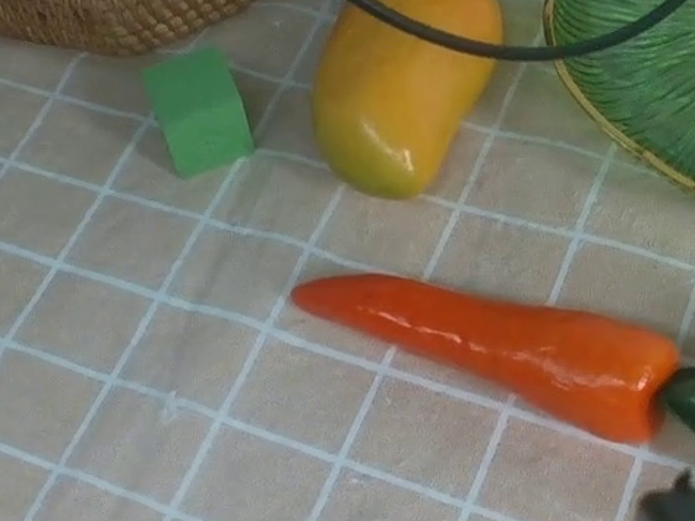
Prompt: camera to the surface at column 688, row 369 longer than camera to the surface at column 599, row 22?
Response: nope

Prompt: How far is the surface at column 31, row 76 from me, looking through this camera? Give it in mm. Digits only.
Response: 595

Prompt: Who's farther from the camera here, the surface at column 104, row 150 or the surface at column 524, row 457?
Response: surface at column 104, row 150

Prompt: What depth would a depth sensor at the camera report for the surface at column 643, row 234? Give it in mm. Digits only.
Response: 509

